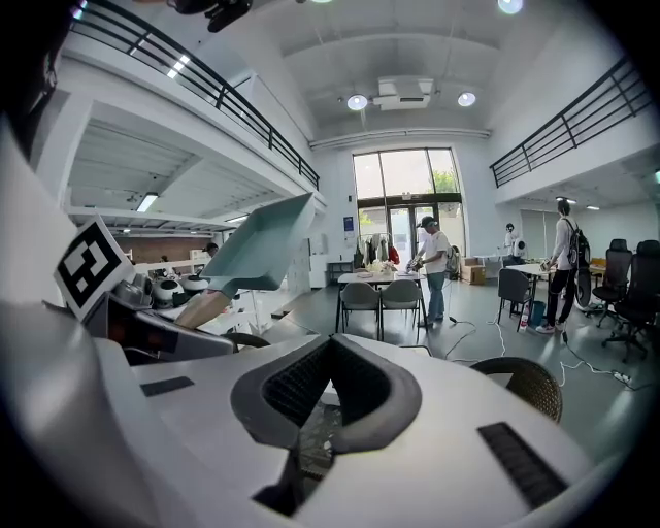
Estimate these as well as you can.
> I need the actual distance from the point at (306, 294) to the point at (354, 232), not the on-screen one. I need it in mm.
2372 millimetres
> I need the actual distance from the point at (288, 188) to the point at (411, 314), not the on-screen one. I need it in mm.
3263 millimetres
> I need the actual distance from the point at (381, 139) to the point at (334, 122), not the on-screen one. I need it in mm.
1788 millimetres
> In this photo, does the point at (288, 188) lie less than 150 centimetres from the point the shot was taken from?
No
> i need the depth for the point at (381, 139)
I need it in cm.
433.6 centimetres
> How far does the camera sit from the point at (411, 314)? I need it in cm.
239.4 centimetres
